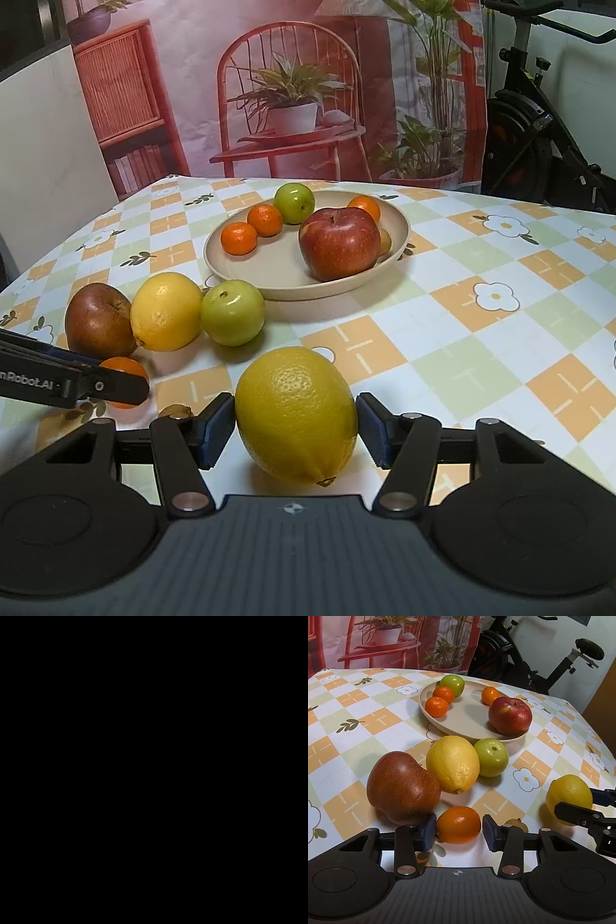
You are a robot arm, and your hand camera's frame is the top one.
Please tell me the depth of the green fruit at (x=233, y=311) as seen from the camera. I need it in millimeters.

233 mm

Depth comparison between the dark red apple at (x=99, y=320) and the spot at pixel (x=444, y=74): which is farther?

the spot at pixel (x=444, y=74)

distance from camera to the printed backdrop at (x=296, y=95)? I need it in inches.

33.3 in

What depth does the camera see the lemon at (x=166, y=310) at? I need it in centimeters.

23.1 cm

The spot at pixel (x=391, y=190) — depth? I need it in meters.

0.464 m

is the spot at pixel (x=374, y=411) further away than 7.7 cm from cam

yes

